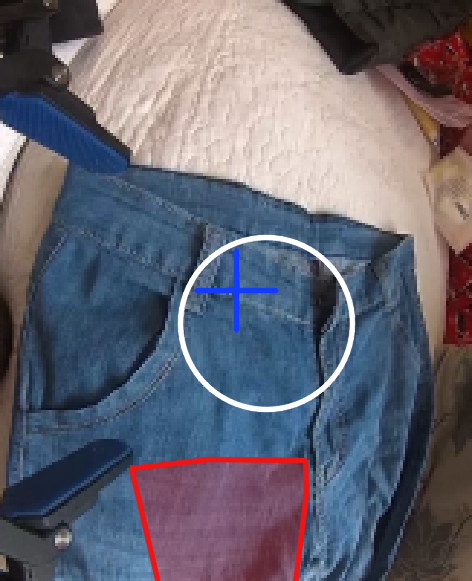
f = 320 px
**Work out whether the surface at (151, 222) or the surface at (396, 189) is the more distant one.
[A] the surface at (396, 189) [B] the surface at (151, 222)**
A

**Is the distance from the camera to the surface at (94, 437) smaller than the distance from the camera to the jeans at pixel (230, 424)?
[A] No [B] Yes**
B

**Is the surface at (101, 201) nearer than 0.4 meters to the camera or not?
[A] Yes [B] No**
A

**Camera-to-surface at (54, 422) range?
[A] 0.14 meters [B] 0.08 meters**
A

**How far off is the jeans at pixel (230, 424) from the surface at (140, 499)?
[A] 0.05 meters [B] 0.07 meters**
B

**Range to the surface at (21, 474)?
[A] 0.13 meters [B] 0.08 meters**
A

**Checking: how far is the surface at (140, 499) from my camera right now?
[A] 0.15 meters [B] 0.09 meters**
A

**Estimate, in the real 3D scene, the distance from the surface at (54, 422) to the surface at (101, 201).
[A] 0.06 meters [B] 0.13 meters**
B

